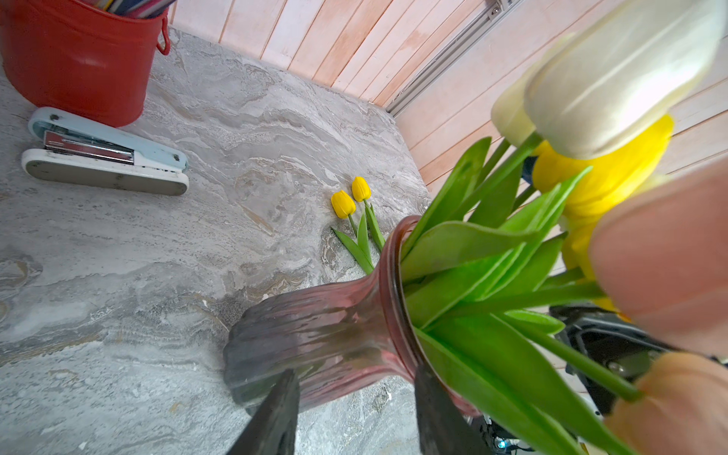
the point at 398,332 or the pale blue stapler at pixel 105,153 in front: the point at 398,332
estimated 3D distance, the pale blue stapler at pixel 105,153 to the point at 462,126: 0.757 m
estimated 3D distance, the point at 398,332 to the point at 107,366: 0.226 m
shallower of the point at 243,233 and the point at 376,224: the point at 243,233
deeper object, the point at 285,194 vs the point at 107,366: the point at 285,194
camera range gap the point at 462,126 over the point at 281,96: 0.278 m
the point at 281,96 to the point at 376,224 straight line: 0.272 m
